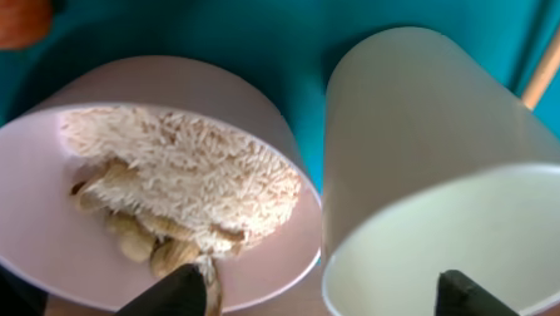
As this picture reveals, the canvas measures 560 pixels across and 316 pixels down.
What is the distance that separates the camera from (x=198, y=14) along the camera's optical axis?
0.14 meters

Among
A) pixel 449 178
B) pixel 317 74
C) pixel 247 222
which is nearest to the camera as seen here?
pixel 449 178

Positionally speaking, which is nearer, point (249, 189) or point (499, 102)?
point (499, 102)

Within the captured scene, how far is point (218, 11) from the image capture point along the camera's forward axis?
0.463 feet

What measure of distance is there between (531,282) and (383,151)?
0.226 feet

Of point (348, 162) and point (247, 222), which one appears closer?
point (348, 162)

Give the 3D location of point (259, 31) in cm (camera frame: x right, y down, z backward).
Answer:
(-0.7, -4.5, -14.6)

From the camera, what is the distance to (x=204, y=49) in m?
0.15

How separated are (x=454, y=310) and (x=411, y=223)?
0.190 ft

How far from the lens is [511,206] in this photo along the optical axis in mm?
119

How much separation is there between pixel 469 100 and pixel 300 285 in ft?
0.68

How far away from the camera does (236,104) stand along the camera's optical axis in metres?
0.13

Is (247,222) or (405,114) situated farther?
(247,222)

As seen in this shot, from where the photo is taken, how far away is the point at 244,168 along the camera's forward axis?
164 millimetres

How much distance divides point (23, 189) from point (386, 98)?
136mm

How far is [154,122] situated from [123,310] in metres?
0.09

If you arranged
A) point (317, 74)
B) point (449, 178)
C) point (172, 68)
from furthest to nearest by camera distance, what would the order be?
point (317, 74) > point (172, 68) > point (449, 178)

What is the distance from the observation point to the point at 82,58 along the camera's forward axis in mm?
153

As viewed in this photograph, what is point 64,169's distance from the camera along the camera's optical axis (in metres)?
0.18

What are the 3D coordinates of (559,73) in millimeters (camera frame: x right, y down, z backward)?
(116, -35, -156)

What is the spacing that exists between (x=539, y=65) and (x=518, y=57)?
12 mm

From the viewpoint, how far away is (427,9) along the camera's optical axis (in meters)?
0.14

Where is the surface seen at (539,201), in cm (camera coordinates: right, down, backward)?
(7.4, 1.2, -10.9)
